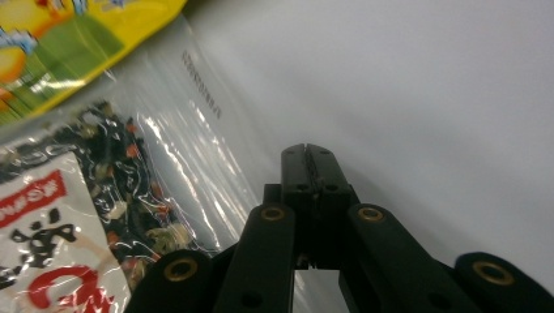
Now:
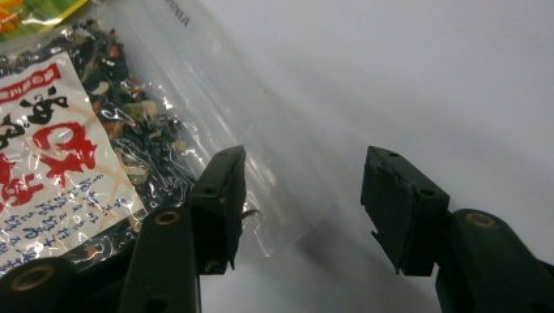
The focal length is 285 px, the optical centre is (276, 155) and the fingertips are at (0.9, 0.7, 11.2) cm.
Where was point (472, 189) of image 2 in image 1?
out of view
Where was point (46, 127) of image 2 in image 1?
[46, 273]
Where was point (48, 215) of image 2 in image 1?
out of view
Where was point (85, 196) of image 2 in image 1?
out of view
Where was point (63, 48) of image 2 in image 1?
[68, 147]
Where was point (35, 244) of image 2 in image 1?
out of view
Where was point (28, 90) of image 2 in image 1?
[22, 212]
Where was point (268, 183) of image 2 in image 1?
out of view
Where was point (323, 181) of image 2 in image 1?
out of view
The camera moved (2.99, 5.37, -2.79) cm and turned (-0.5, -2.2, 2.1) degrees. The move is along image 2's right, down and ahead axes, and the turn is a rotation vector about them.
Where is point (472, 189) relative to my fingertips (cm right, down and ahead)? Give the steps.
Same point in image 1: out of view, so can't triangulate
Depth ~ 12.3 cm
Right of the camera = (x - centre x) * depth / focal length = (472 - 276) * 12.3 / 285 = 8.5 cm
Down from the camera = (y - centre y) * depth / focal length = (189 - 155) * 12.3 / 285 = 1.5 cm
From the fingertips = (right, down, depth) - fingertips = (8.5, 1.5, 12.3) - (0.9, 0.7, 11.2) = (7.6, 0.8, 1.1) cm
Between the fingers? no
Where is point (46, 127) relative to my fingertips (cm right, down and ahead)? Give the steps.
Same point in image 1: (46, 273)
Lens distortion: small
Corrected for the turn = (46, 273) rotated by (0.5, 2.2, -2.1) degrees = (69, 275)
Shift in y = 275 - 127 = 148 px
Pixels from centre = 275 - 155 = 120 px
Depth = (focal length * move down - pixels from centre * move ahead) / shift = (285 * 5.37 - 120 * (-2.79)) / 148 = (1530.45 - (-334.8)) / 148 = 1865.25 / 148 = 12.6 cm
Right of the camera = (x - centre x) * depth / focal length = (46 - 276) * 12.6 / 285 = -10.2 cm
Down from the camera = (y - centre y) * depth / focal length = (127 - 155) * 12.6 / 285 = -1.2 cm
From the fingertips = (right, down, depth) - fingertips = (-10.2, -1.2, 12.6) - (0.9, 0.7, 11.2) = (-11.1, -1.9, 1.4) cm
Between the fingers? no
